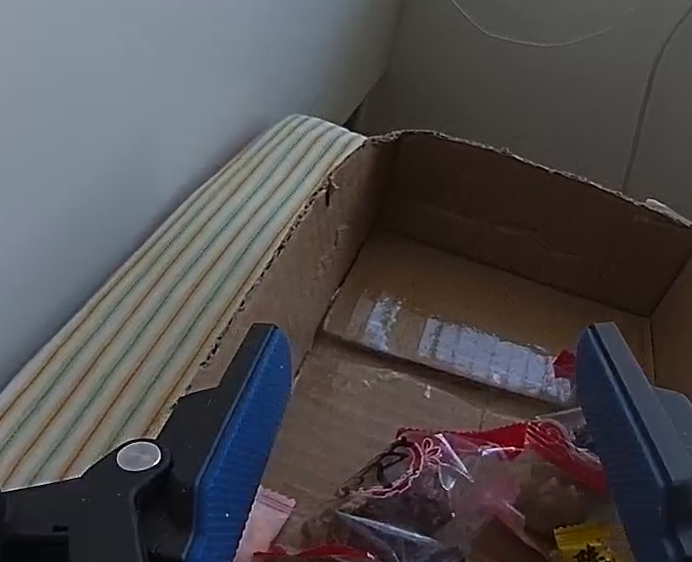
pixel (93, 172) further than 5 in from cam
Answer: Yes.
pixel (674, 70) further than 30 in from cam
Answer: No.
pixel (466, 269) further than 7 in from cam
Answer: Yes.
